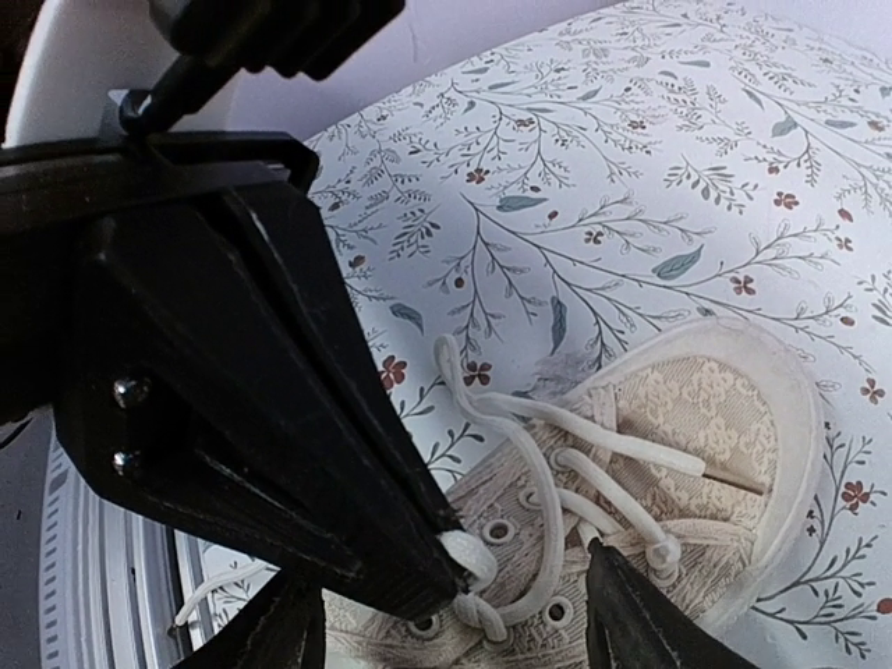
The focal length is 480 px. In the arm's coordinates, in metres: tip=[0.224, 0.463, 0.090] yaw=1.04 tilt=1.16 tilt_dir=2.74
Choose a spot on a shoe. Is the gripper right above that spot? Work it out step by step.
Shoe: at (679, 459)
Spot straight below the gripper: (454, 574)
Gap right in the image: about 0.059 m
Gap up in the image: about 0.030 m
Image right, in the arm's axes = (cos(yaw), sin(yaw)) = (cos(1.04), sin(1.04)) = (0.506, 0.862)
Image up, in the arm's axes = (-sin(yaw), cos(yaw)) = (-0.862, 0.506)
Move = gap right * image right + gap up * image up = 0.059 * (0.506, 0.862) + 0.030 * (-0.862, 0.506) = (0.004, 0.066) m
Target = tip + move = (0.224, 0.463) + (0.004, 0.066) = (0.228, 0.529) m
Distance to move = sqrt(0.004^2 + 0.066^2) = 0.066 m
Lined up (within 0.02 m)? 0.066 >= 0.02, so no
